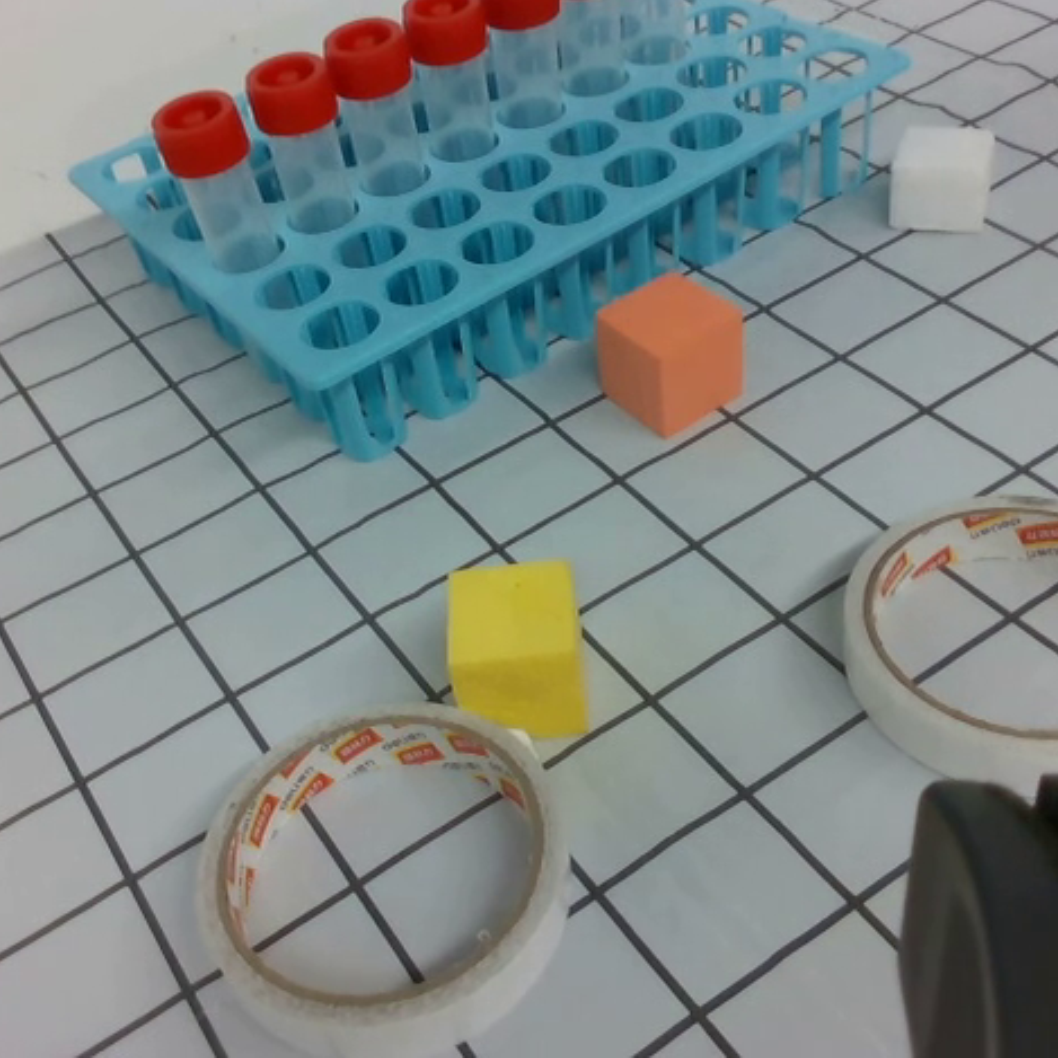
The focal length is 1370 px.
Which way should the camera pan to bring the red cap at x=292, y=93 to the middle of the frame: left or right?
left
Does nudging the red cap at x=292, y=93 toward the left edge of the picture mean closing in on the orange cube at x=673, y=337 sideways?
no
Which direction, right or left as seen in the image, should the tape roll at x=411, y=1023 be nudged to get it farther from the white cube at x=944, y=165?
left
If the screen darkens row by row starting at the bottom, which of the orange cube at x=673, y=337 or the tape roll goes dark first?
the tape roll
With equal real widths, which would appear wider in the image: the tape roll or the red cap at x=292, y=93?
the tape roll
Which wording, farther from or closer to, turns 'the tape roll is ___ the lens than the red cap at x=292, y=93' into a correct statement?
closer to
